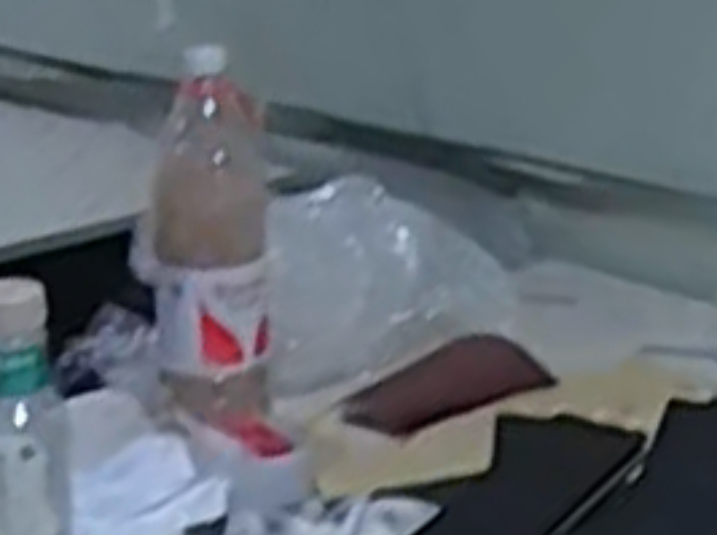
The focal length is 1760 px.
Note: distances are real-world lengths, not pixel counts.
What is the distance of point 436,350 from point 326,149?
0.492 m

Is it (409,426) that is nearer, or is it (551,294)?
(409,426)

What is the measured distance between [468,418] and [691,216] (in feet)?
2.006

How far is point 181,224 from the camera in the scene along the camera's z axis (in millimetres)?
1297

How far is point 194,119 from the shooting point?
1.297 m

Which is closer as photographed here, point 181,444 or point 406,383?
point 181,444

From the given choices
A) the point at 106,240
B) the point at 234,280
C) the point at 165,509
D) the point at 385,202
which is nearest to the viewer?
the point at 165,509

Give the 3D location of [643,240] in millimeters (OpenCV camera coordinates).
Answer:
(302, -29, 1900)

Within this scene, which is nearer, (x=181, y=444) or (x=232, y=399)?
(x=181, y=444)

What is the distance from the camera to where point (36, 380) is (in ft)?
3.310

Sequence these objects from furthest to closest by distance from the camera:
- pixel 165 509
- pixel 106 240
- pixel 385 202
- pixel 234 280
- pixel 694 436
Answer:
pixel 106 240 → pixel 385 202 → pixel 234 280 → pixel 165 509 → pixel 694 436

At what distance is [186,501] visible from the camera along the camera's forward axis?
112.7 cm

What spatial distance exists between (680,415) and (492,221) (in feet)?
3.049

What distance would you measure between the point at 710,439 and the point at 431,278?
0.544 metres

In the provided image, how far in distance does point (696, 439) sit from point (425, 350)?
512 millimetres

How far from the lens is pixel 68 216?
1979mm

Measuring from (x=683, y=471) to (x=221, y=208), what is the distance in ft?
1.578

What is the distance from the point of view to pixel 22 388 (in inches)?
39.87

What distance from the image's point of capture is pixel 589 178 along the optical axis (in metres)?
1.912

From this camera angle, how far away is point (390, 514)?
1.024 meters

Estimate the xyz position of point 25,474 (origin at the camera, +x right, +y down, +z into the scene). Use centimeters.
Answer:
(-19.1, 11.8, 101.0)

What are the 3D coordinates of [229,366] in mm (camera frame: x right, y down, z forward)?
(-96, 74, 1317)

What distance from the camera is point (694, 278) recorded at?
1.890 metres
